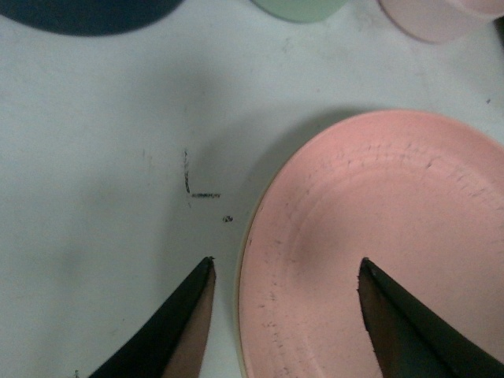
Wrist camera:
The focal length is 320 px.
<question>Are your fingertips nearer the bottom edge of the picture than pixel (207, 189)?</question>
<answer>Yes.</answer>
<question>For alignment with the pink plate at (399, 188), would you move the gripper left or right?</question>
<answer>Right!</answer>
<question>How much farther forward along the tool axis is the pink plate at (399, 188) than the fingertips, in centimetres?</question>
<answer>About 10.4 cm, forward only.</answer>
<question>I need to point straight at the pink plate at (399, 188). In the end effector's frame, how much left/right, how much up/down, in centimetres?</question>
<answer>Move 8.9 cm right and 3.2 cm down.</answer>
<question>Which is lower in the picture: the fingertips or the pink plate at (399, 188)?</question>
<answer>The fingertips are lower in the picture.</answer>
